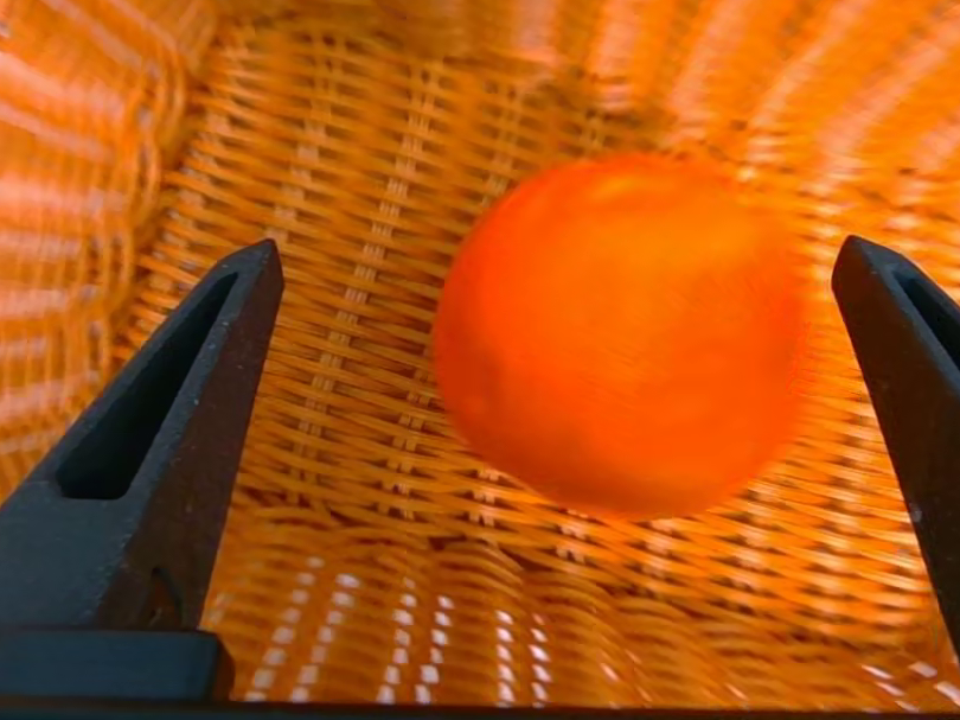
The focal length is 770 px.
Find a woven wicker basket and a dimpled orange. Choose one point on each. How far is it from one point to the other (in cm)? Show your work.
Woven wicker basket: at (110, 69), depth ~ 17.6 cm
Dimpled orange: at (621, 314), depth ~ 13.5 cm
Offset in the image plane ~ 12.3 cm
Depth offset = 17.6 - 13.5 = 4.1 cm
Total distance = sqrt(offset in the image plane**2 + depth offset**2) = sqrt(12.3**2 + 4.1**2) = 13.0 cm
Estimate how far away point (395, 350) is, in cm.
19.9
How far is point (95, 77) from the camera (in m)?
0.17
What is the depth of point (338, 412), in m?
0.20
